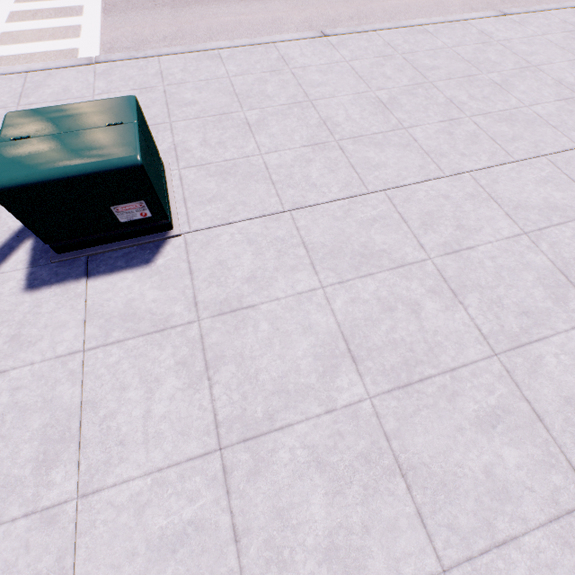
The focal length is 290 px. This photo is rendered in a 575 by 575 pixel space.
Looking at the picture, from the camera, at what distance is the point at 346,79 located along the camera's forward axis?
5.67m

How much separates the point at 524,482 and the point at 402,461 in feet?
3.27

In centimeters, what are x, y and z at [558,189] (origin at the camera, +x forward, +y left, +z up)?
(418, -394, 143)

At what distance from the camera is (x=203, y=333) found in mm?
2990

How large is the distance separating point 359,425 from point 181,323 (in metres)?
2.02

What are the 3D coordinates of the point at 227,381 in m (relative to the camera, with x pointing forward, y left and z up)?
(2.75, 0.57, -0.90)

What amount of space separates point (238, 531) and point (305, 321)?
1833 millimetres

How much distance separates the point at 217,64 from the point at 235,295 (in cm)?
546

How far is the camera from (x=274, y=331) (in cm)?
302

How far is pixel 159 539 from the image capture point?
2166 mm

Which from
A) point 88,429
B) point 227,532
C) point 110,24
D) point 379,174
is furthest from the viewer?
point 110,24

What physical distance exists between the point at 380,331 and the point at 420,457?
45.7 inches

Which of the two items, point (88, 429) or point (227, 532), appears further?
point (88, 429)

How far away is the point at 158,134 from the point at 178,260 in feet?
8.57

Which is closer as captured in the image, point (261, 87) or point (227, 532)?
point (227, 532)

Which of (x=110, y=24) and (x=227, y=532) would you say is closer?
(x=227, y=532)

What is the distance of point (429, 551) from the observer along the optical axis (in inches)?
84.7

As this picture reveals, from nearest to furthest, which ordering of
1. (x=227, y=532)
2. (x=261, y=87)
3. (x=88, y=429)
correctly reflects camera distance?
(x=227, y=532) < (x=88, y=429) < (x=261, y=87)

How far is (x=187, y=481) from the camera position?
235 cm

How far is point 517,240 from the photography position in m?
3.68

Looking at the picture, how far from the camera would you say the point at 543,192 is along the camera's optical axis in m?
4.14

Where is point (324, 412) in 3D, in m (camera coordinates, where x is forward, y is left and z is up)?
(2.62, -0.34, -1.14)

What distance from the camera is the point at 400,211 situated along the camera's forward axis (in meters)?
3.91
